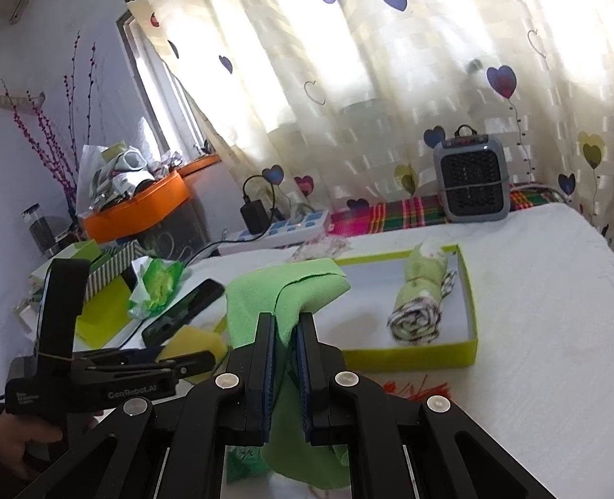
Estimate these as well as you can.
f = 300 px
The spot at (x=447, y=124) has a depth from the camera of 46.3 cm.
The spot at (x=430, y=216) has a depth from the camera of 49.5 cm.
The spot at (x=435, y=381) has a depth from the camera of 21.7 cm.
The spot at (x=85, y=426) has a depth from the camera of 12.5 cm.
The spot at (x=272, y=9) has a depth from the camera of 42.5 cm.
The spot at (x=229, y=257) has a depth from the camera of 58.1 cm.
